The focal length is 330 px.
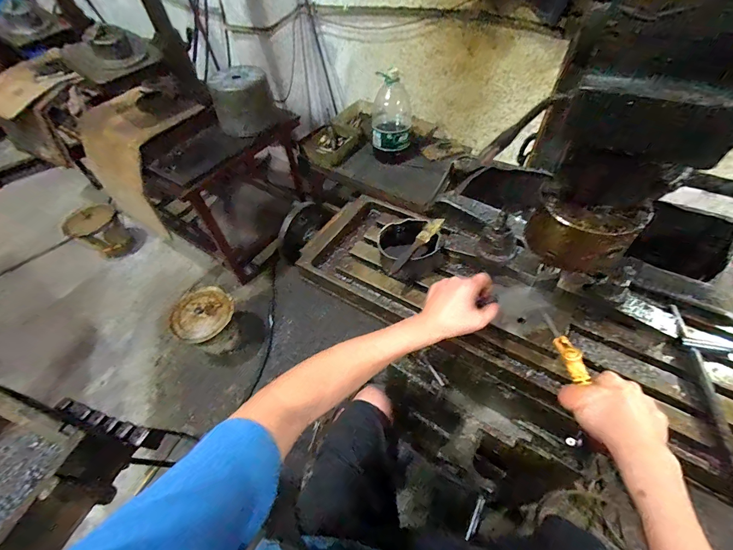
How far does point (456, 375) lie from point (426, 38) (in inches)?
61.75

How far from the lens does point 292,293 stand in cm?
158.1

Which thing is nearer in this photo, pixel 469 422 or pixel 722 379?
pixel 722 379

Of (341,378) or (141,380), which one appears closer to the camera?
(341,378)

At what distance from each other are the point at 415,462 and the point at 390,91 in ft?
4.395

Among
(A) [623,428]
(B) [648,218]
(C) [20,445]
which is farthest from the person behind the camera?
(C) [20,445]

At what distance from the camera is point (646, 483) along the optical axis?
11.87 inches

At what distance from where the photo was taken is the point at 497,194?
2.634 ft

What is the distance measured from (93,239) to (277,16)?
1.526 meters

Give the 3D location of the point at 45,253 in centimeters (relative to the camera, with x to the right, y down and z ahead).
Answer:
(-193.0, -12.9, 199.3)

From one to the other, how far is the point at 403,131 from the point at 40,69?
71.16 inches

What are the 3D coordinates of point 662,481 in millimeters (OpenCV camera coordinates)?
(269, 189, 303)

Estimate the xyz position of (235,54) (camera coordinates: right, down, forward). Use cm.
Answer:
(-83.9, -140.8, 212.0)

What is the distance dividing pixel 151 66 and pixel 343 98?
101.5 cm

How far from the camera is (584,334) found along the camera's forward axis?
0.515 m

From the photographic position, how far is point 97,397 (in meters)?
1.365

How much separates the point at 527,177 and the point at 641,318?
40.1 centimetres

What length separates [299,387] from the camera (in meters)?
0.356

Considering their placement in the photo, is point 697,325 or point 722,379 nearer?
point 722,379

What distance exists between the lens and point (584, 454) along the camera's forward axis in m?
0.605

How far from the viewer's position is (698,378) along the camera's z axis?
1.507ft

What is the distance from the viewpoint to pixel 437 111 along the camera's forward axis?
69.87 inches

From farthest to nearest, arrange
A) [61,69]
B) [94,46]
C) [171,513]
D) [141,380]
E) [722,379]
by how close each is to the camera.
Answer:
[61,69], [141,380], [94,46], [722,379], [171,513]
